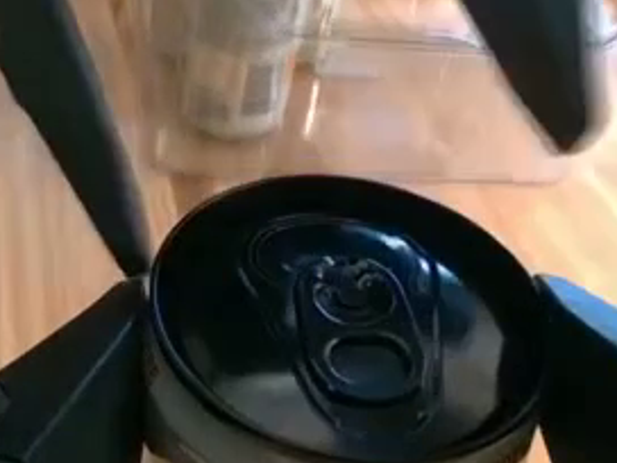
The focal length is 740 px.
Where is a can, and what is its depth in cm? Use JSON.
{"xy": [341, 346], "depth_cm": 9.2}
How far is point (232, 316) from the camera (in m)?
0.093
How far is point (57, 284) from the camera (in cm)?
28.7
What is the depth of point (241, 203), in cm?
10.9
